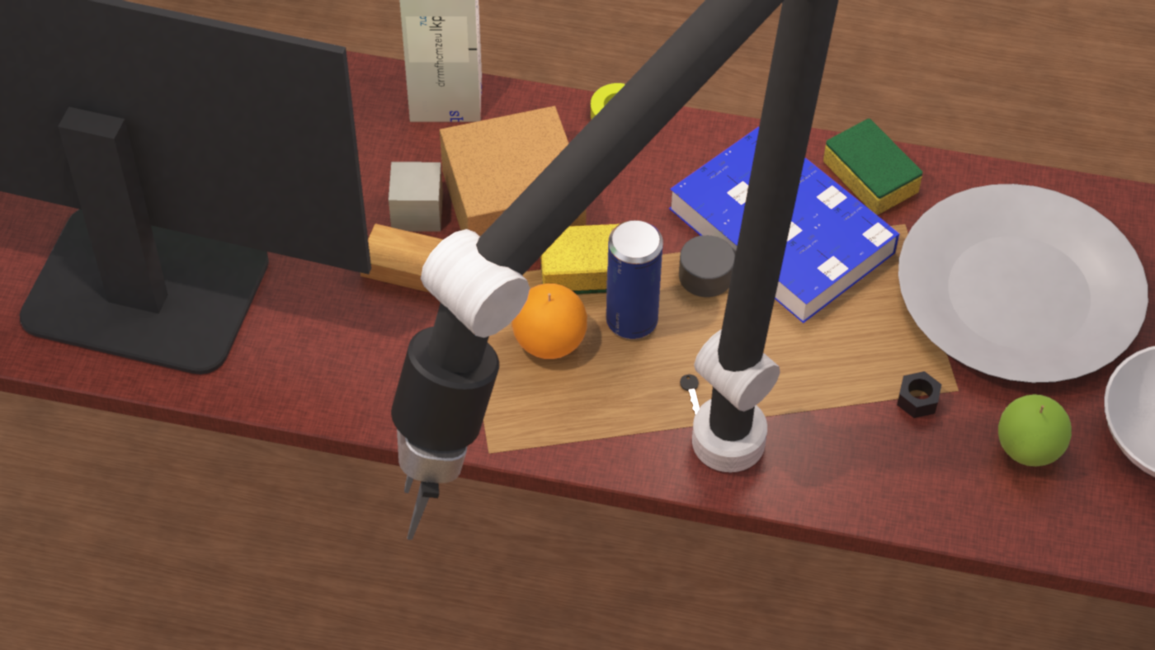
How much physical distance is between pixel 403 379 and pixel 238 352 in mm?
586

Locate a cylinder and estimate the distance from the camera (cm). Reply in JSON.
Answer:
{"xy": [706, 266], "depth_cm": 219.1}

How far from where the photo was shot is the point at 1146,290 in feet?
7.18

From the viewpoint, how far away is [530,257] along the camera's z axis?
156.2 centimetres

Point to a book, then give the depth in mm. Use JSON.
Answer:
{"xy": [817, 233], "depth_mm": 2216}

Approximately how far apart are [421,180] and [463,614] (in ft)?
2.44

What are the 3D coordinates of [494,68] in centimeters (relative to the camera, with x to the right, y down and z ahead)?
(-12.7, -39.4, 331.6)

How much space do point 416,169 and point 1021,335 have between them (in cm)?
64.3

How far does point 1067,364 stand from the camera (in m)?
2.14

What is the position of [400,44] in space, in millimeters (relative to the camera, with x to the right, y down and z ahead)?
(-274, -434, 3344)

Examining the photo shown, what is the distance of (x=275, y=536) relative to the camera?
282.9 centimetres

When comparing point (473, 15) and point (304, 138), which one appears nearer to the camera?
point (304, 138)

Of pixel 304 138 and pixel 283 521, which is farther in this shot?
pixel 283 521

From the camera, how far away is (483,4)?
11.140ft

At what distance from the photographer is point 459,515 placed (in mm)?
2849

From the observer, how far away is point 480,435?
2.11 m

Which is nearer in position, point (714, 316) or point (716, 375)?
point (716, 375)

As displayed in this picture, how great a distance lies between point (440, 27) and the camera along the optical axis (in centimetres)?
222.7

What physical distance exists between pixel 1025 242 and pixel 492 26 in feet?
4.35
